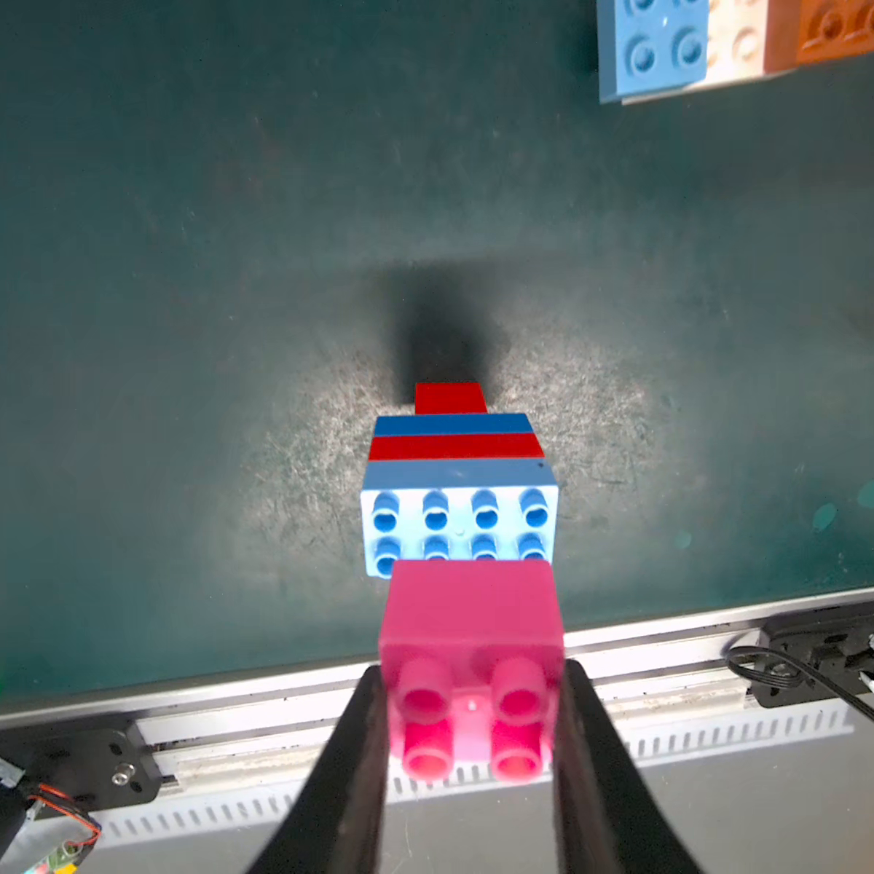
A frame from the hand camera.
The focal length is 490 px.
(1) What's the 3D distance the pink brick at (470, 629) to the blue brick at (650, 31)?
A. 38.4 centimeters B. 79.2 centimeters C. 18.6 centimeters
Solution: C
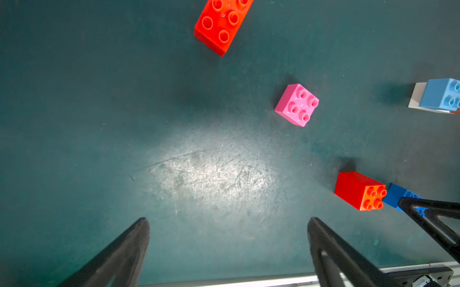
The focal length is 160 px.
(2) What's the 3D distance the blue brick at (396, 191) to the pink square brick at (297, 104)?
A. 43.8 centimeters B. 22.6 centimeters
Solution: B
